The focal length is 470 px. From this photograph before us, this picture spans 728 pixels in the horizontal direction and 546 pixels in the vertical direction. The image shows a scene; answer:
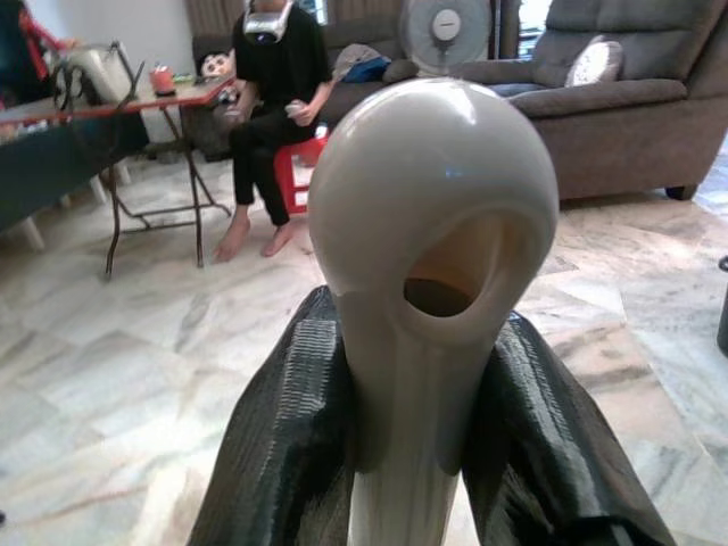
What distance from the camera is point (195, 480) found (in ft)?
3.30

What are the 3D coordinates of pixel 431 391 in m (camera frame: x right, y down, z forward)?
(0.009, 0.017, 0.065)

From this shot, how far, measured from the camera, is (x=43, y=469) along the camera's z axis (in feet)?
3.53

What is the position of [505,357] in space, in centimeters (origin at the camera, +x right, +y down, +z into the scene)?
(2.1, 1.4, 7.3)

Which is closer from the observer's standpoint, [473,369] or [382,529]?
[473,369]

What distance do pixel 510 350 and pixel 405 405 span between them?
20 mm

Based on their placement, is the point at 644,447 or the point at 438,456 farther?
the point at 644,447

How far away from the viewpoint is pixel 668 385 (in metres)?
1.09

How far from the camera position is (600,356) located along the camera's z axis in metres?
1.19

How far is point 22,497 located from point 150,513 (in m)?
0.32

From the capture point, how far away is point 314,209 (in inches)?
2.64

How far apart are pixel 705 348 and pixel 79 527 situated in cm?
150.6

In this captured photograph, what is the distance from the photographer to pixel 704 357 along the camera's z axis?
1.16 m

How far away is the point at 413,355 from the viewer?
0.06m

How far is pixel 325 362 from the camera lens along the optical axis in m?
0.07

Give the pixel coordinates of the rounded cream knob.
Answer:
(432, 192)

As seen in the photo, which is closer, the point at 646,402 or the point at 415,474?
the point at 415,474

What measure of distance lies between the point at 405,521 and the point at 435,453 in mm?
24
